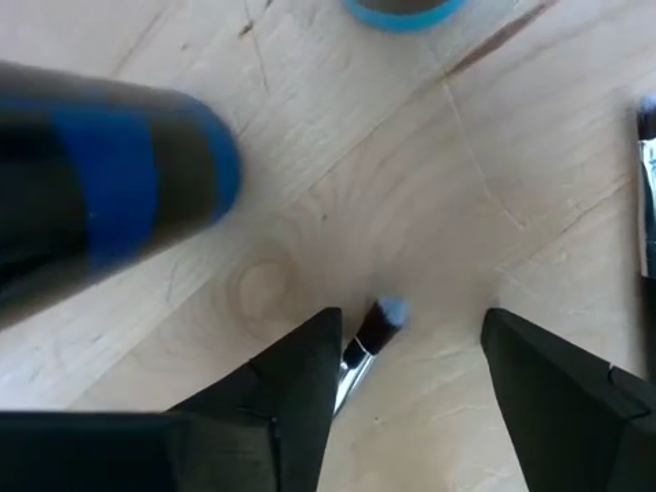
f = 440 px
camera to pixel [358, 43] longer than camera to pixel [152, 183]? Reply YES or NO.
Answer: YES.
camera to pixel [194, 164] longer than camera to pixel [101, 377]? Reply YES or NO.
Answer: NO.
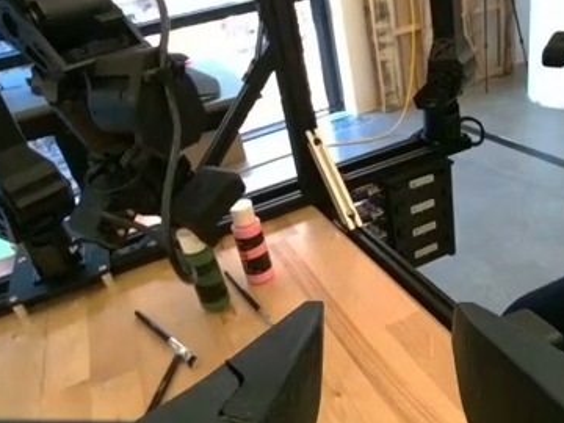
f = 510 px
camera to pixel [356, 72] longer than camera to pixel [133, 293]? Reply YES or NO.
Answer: YES.
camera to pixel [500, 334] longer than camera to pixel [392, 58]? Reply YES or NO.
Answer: NO.
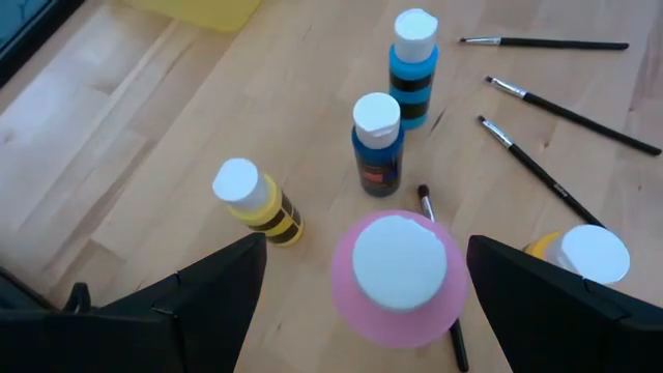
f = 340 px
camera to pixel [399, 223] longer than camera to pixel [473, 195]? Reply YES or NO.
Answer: NO.
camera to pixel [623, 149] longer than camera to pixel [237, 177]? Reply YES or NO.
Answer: YES.
